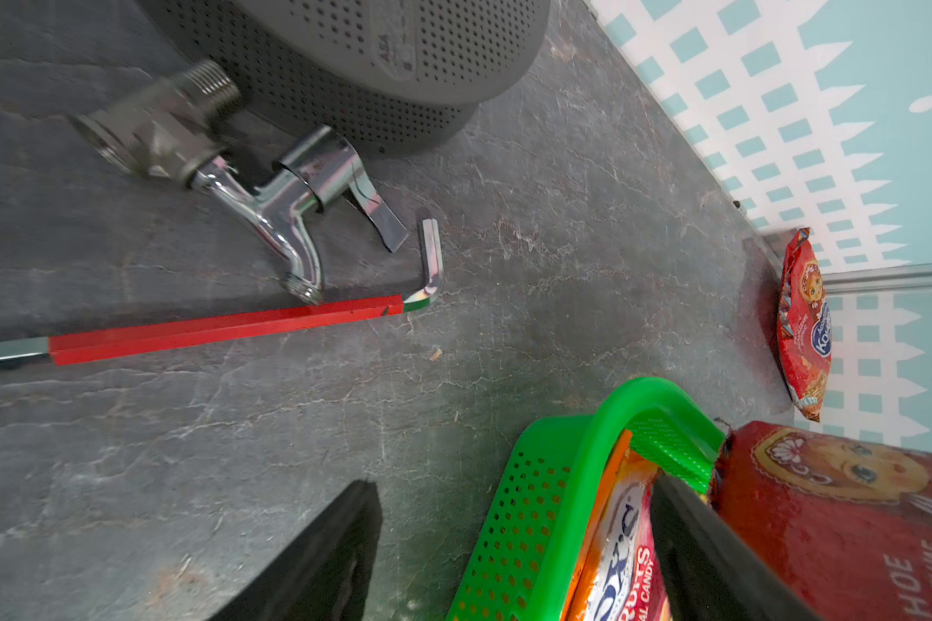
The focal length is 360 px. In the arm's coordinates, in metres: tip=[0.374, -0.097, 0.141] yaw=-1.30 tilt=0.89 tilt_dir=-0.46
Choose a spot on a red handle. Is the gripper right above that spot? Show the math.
Red handle: pixel (110, 343)
Spot straight below the gripper: (356, 427)
Error right in the image ≈ -0.094 m
Error up in the image ≈ 0.041 m
Image right, in the arm's axes = (cos(yaw), sin(yaw)) = (cos(-1.30), sin(-1.30)) = (0.267, -0.964)
Image up, in the arm's axes = (-sin(yaw), cos(yaw)) = (0.964, 0.267)
Move = error right * image right + error up * image up = -0.094 * (0.267, -0.964) + 0.041 * (0.964, 0.267) = (0.014, 0.102) m
New position = tip + move = (0.374, -0.097) + (0.014, 0.102) = (0.388, 0.005) m
Distance to move = sqrt(0.014^2 + 0.102^2) = 0.103 m
Lined up (within 0.02 m)? 0.103 >= 0.02, so no
